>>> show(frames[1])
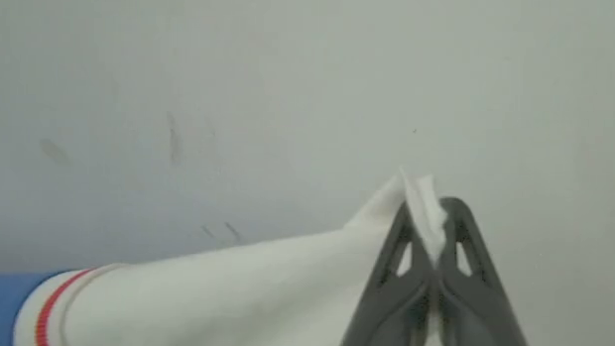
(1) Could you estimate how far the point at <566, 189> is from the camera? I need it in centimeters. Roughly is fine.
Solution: 21 cm
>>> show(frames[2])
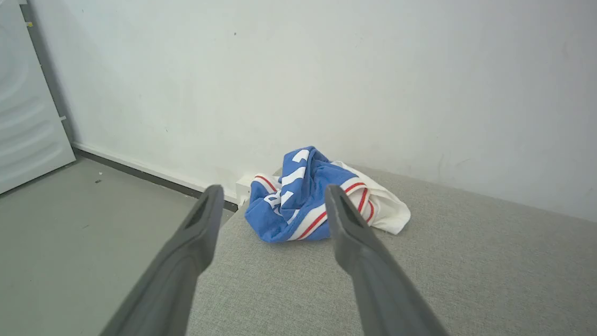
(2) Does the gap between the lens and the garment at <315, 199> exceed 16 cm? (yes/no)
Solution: yes
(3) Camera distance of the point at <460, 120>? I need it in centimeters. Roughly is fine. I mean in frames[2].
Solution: 54 cm
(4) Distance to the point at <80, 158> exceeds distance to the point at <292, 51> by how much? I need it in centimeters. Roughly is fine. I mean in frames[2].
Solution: 67 cm
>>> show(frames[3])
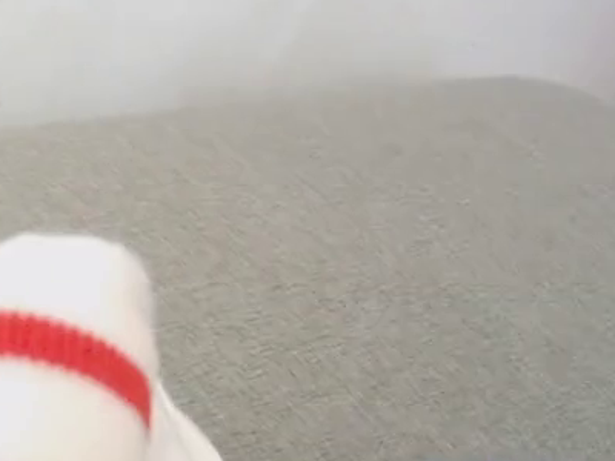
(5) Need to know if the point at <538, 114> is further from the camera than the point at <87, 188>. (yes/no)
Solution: yes
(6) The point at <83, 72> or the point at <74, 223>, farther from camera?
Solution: the point at <83, 72>
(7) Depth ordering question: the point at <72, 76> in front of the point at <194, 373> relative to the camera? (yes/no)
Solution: no
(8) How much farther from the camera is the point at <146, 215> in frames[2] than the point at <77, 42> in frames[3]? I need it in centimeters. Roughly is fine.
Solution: 48 cm
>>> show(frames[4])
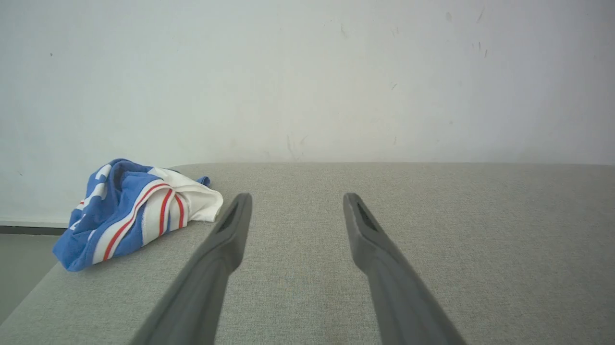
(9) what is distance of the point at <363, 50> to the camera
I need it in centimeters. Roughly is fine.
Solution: 49 cm
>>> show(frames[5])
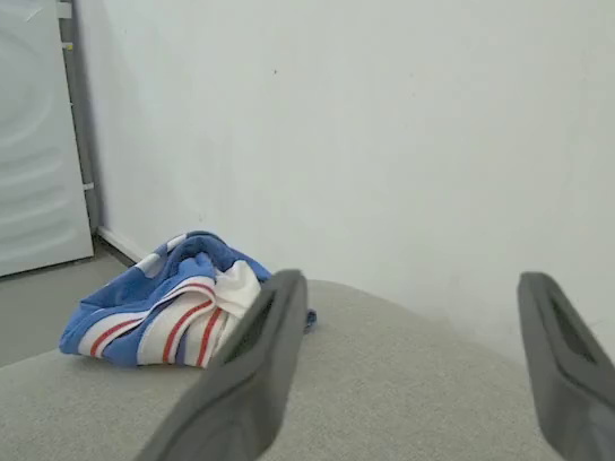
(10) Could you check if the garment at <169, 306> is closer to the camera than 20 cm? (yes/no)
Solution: no
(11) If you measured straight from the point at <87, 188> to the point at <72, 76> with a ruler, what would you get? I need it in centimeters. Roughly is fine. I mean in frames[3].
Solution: 24 cm
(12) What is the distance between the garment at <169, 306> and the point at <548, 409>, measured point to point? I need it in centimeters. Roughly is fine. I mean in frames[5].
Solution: 40 cm
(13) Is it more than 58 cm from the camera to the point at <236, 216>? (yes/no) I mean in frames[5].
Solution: yes
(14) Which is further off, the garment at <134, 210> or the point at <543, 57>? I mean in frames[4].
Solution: the point at <543, 57>
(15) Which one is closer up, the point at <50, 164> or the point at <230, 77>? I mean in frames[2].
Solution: the point at <230, 77>
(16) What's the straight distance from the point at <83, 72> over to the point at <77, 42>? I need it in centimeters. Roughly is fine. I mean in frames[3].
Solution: 3 cm
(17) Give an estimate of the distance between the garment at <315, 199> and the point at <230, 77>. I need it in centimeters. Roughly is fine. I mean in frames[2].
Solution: 51 cm
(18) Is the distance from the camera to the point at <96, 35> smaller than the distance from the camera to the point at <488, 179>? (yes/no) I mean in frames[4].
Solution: no
